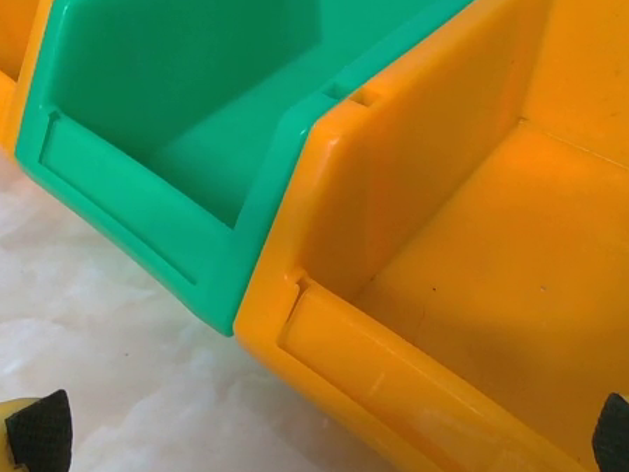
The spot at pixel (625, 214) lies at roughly 8.5 inches from the camera.
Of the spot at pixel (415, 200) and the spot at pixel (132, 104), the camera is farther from the spot at pixel (132, 104).
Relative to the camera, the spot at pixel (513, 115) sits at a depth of 9.4 inches.
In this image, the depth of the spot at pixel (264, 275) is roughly 5.9 inches.
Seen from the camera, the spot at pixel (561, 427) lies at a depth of 6.5 inches.
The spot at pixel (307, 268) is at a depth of 6.1 inches.
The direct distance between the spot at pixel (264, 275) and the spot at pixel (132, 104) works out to 4.7 inches.
